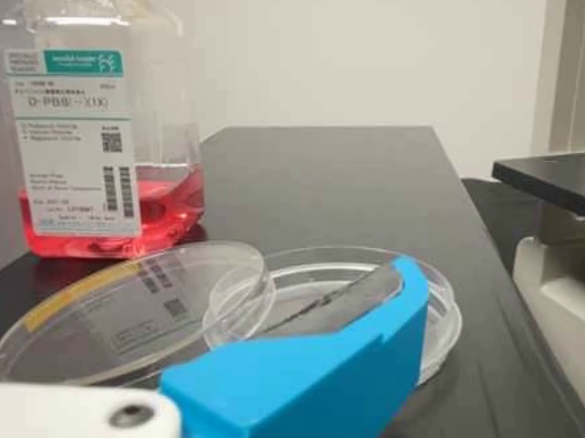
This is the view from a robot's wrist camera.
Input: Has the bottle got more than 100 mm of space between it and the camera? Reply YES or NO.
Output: YES.
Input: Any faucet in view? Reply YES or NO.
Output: NO.
